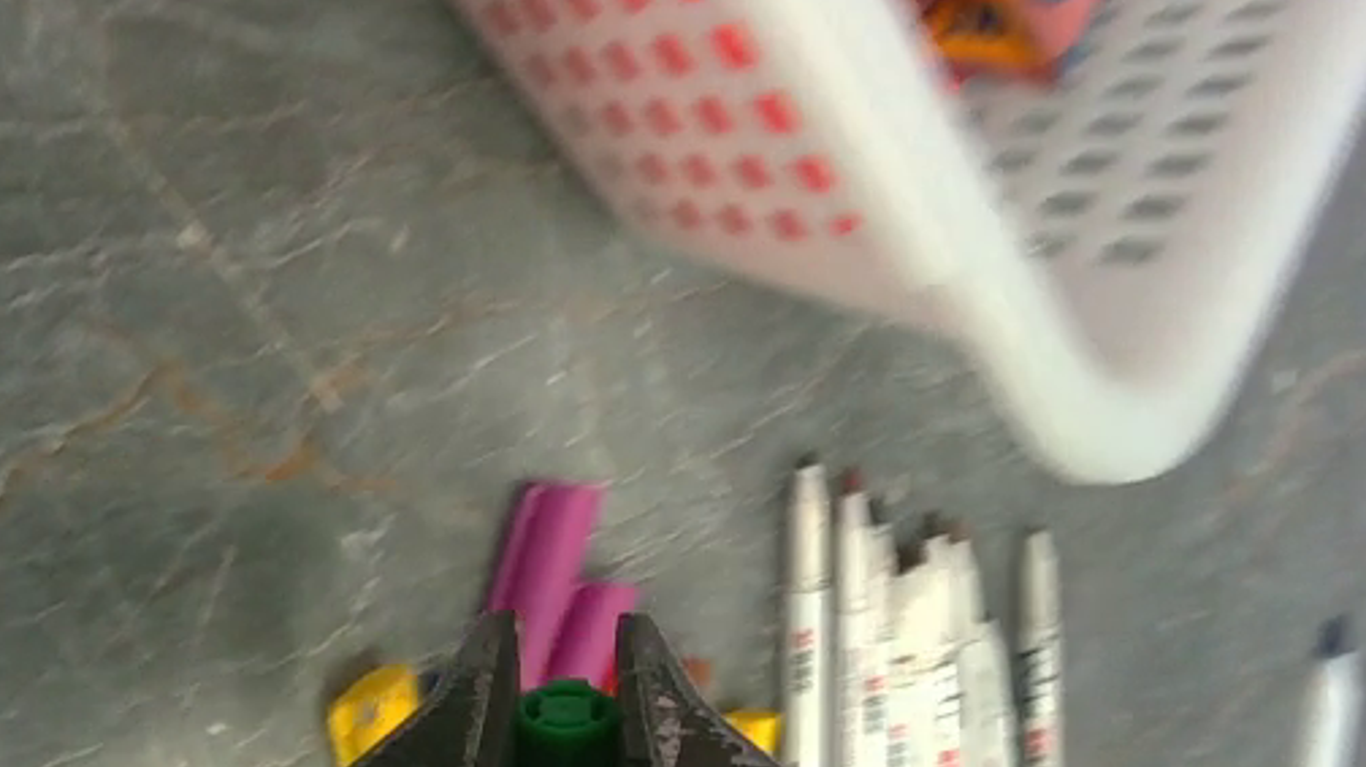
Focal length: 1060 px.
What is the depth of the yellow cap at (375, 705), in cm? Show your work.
Actual size: about 1.9 cm
Edges: (330, 744), (413, 673)
Size in the image = sqrt((413 - 330)^2 + (744 - 673)^2) = 109 px
Distance from the camera = focal length * actual size / size in the image = 1060 * 1.9 / 109 = 18.5 cm
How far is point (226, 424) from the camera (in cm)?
17.1
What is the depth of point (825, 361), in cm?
25.9
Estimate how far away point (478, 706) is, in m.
0.106
